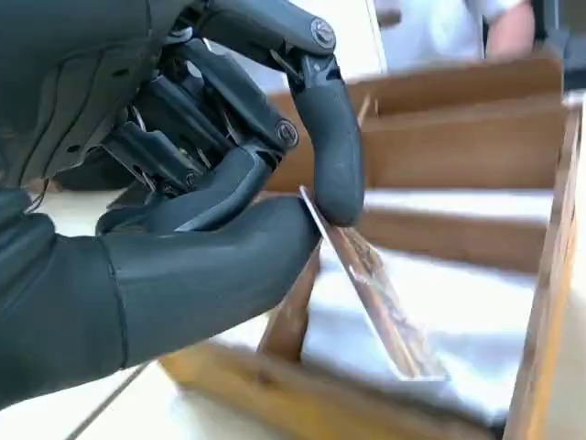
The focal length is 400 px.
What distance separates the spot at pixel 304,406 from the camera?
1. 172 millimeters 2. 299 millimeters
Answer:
1
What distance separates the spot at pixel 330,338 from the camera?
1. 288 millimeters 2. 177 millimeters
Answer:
2
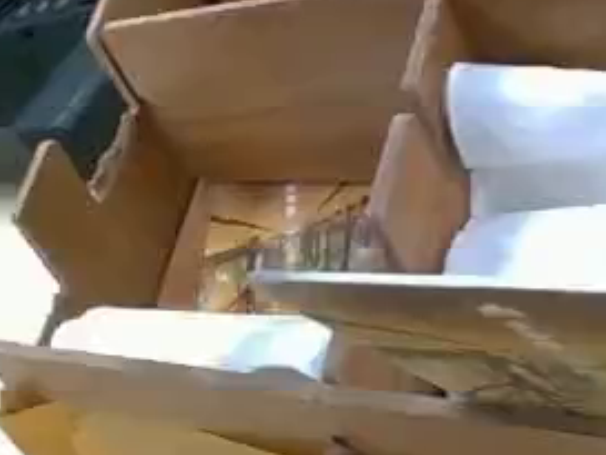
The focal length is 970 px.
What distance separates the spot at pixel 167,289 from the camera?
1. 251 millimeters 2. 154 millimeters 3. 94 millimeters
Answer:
1
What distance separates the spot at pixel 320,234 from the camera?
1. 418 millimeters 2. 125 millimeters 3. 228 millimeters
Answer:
3
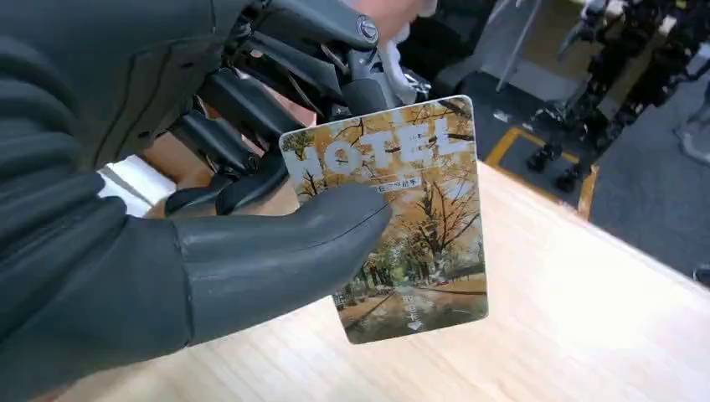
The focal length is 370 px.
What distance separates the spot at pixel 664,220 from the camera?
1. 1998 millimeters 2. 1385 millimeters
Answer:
1
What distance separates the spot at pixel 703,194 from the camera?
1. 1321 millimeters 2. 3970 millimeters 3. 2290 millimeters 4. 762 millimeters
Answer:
3
